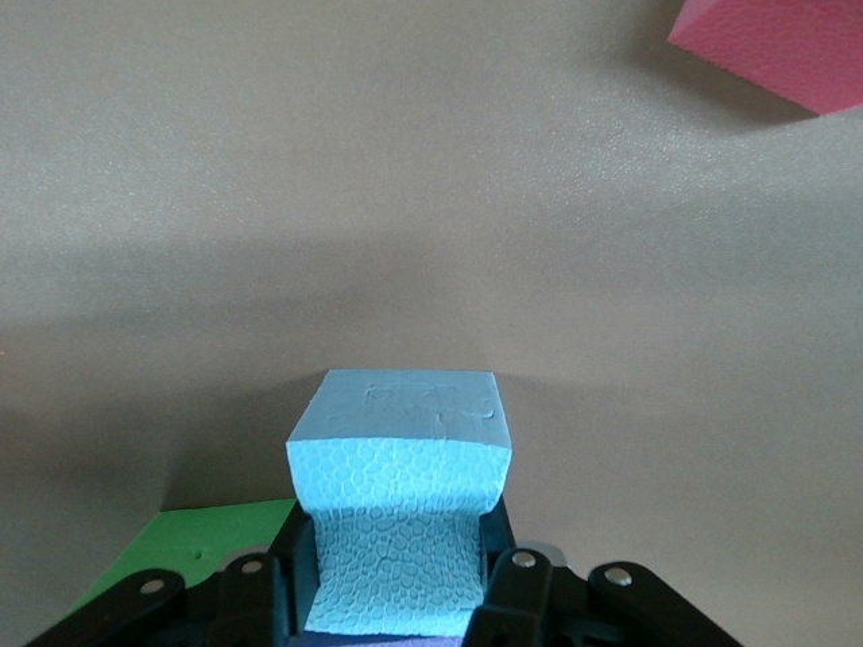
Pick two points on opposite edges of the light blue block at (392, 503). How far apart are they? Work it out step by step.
True size ≈ 5.0 cm
Endpoints: (301, 503), (495, 503)
Size in pixels = 495 - 301 = 194 px
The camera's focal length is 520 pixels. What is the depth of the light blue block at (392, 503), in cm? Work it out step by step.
Distance from the camera = focal length × true size / size in pixels = 520 × 5.0 / 194 = 13.4 cm
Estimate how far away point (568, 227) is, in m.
0.180
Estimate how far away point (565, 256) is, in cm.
18.2
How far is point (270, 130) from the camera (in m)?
0.174
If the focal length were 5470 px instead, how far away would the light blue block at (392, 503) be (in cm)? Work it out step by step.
Distance from the camera = focal length × true size / size in pixels = 5470 × 5.0 / 194 = 141.0 cm
